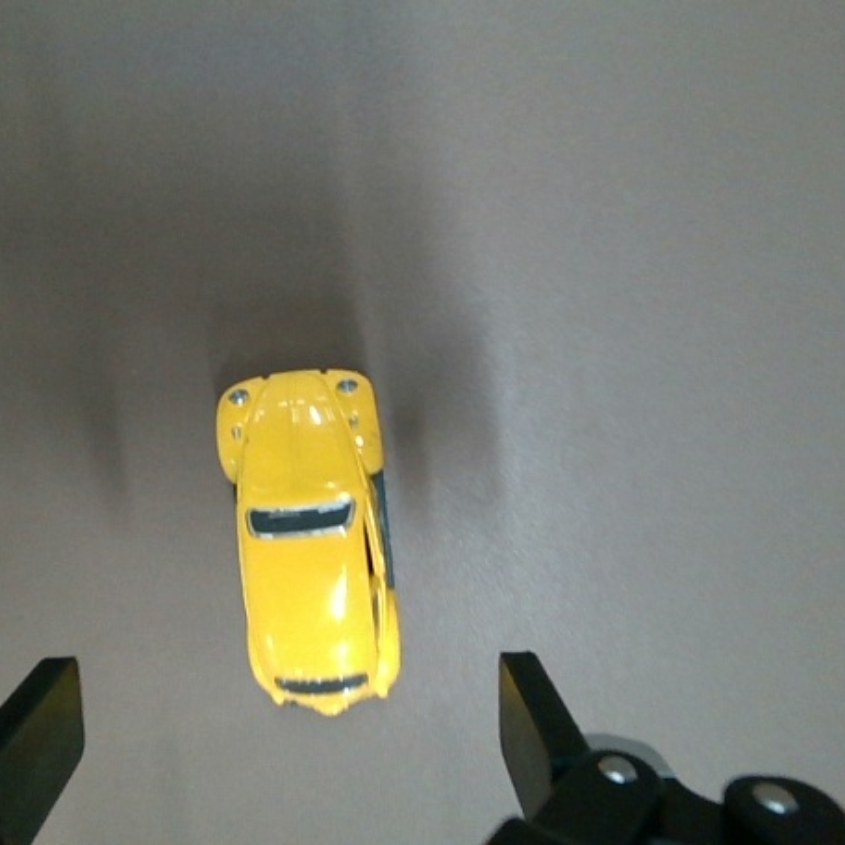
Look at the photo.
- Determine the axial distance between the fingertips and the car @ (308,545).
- Something like 0.010 m.
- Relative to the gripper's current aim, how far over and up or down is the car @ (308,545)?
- About 0.003 m right and 0.025 m up.
